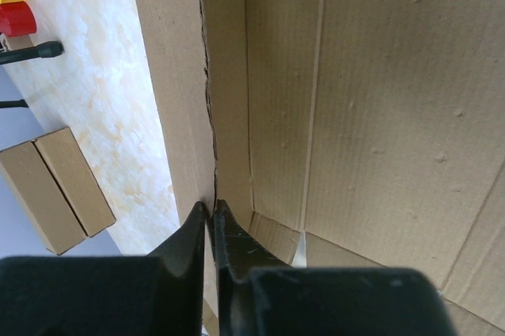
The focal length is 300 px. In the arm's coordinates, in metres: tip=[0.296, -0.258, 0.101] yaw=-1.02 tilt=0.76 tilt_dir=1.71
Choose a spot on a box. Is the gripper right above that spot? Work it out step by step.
Box: at (330, 99)
Going straight down, the gripper lands at: (298, 142)
Gap right in the picture ≈ 0.015 m
Gap up in the picture ≈ 0.034 m
Picture right, in the arm's axes = (cos(yaw), sin(yaw)) = (cos(-1.02), sin(-1.02)) = (0.523, -0.852)
Picture up, in the arm's axes = (-sin(yaw), cos(yaw)) = (0.852, 0.523)
Move = gap right × picture right + gap up × picture up = 0.015 × (0.523, -0.852) + 0.034 × (0.852, 0.523) = (0.037, 0.005) m
Goal = tip + move = (0.296, -0.258) + (0.037, 0.005) = (0.333, -0.253) m
Distance to move = √(0.037² + 0.005²) = 0.037 m
Lined up (within 0.02 m)? 0.037 ≥ 0.02, so no
